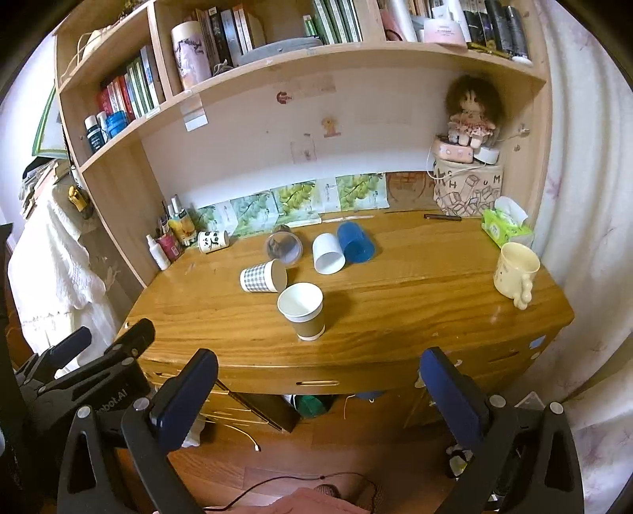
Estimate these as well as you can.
Need to know how long the checked cup at <263, 277> is before moving on. (Unit: cm) Answer in a sentence.
I'd guess 10.2 cm.

How much is the width of the checked cup at <263, 277>, in cm? Answer in a sentence.
I'd put it at 6.1 cm.

Not the length, the width: how wide is the white cup at <327, 254>, in cm? Answer in a sentence.
That'd be about 6.2 cm.

Would you say the blue cup at <356, 242> is wider than 14 cm?
No.

How far is the cream mug at <514, 275> located from the brown-sleeved paper cup at <303, 312>, in cm? Answer in a sentence.
That's roughly 38.6 cm.

What length does the white cup at <327, 254> have, in cm? Tell me briefly.
Somewhere around 9.4 cm.

